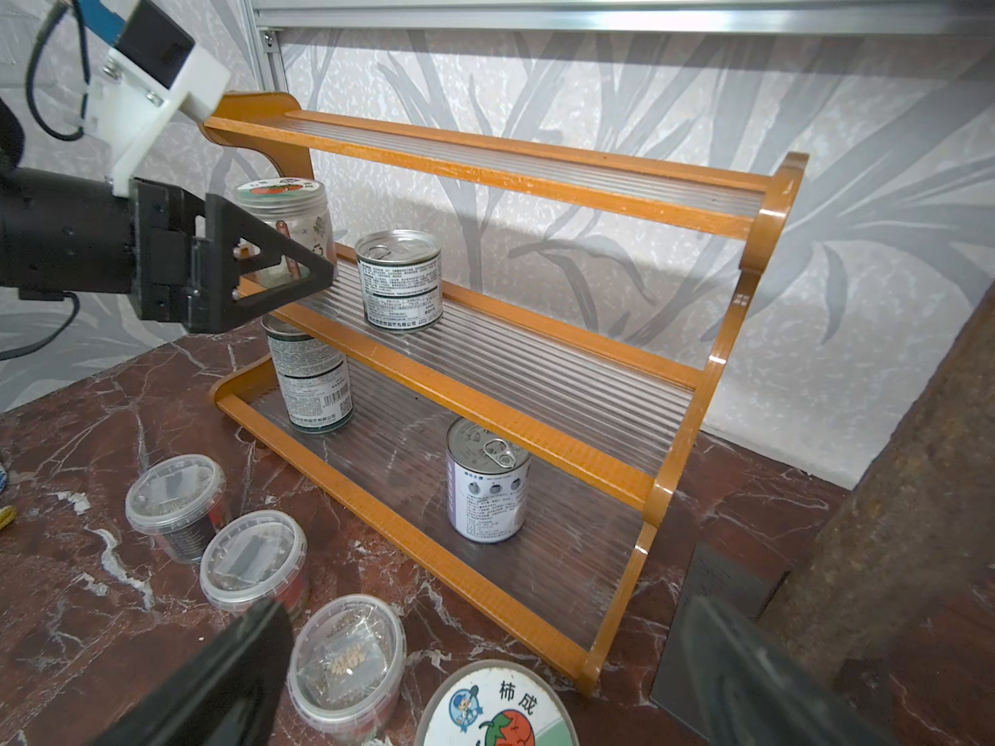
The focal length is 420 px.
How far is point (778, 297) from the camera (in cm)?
45.4
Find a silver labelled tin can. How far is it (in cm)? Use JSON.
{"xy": [485, 462], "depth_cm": 34.1}
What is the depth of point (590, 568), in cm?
37.1
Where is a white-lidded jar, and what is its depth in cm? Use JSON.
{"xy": [253, 561], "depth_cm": 31.0}
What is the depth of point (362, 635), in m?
0.27
